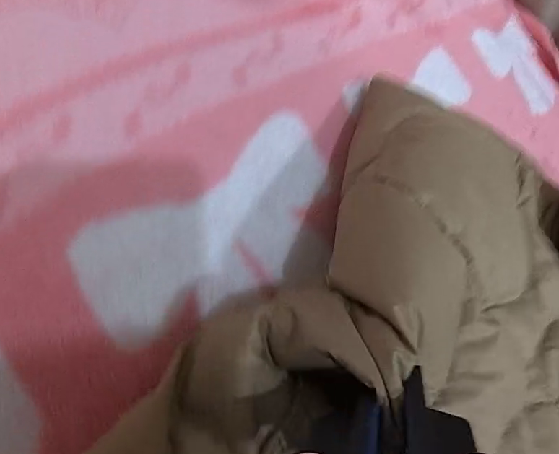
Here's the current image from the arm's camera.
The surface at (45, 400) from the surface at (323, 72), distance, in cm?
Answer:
18.1
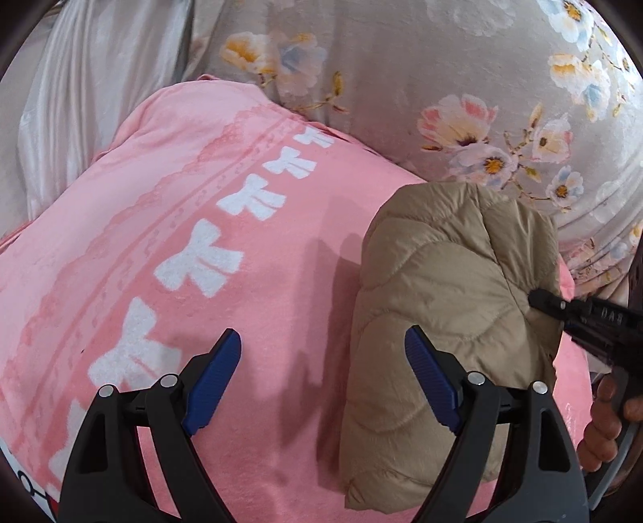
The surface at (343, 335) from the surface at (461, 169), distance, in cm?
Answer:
58.5
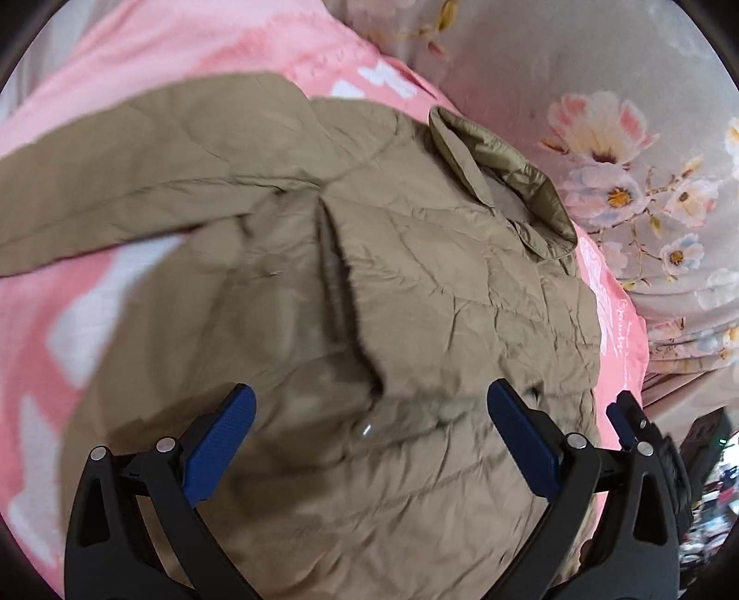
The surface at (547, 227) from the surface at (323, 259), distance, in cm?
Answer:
34.2
